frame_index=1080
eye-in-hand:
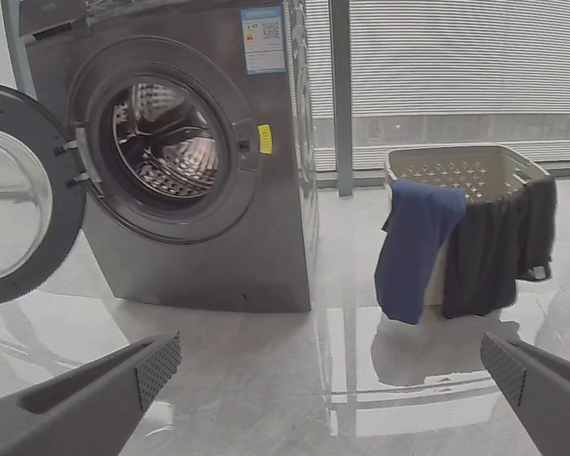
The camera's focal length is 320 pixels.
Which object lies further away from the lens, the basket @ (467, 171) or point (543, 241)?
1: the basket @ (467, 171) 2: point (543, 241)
1
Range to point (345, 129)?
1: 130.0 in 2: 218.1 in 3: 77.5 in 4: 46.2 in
4
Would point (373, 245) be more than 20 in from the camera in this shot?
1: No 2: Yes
2
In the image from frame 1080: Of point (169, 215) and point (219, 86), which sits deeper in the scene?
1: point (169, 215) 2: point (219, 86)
1
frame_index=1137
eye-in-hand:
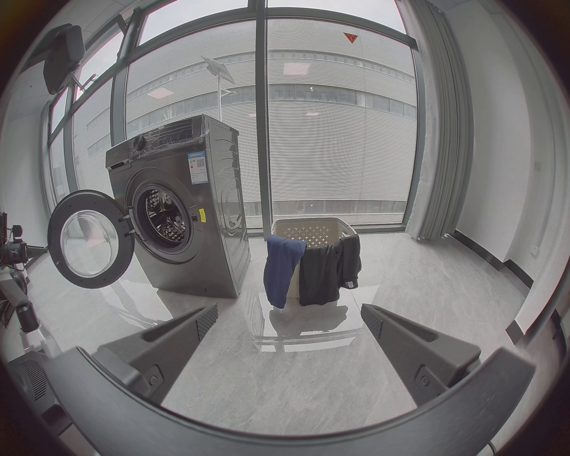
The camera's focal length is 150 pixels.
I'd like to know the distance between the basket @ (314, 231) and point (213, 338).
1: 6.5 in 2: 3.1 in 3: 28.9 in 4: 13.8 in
3
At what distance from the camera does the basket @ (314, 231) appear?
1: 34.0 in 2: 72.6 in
1
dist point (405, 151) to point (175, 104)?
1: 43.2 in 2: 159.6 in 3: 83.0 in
3
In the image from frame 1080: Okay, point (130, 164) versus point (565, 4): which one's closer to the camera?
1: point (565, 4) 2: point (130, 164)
2
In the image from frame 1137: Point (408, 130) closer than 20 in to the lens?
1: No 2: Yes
1
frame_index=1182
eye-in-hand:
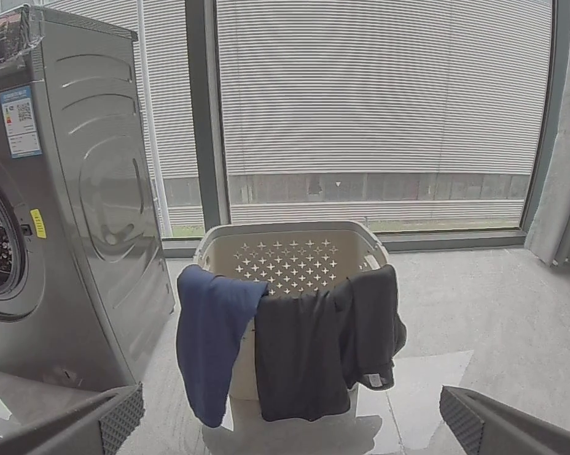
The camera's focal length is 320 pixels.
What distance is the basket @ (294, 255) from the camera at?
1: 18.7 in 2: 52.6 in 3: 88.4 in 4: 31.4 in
4
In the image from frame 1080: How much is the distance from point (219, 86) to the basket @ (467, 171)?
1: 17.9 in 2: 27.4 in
2
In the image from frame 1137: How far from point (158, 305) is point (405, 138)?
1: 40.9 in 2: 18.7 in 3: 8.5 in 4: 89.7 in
4
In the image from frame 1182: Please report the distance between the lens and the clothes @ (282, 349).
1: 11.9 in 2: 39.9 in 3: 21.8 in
3
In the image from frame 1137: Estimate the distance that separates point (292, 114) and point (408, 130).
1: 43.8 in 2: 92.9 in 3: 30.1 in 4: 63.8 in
1
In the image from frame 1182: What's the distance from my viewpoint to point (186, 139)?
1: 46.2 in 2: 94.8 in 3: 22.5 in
1
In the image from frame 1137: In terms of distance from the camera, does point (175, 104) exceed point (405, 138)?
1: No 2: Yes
1
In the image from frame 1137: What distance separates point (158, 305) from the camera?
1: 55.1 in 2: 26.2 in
2
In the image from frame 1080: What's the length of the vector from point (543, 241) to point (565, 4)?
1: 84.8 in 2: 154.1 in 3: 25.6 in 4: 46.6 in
4
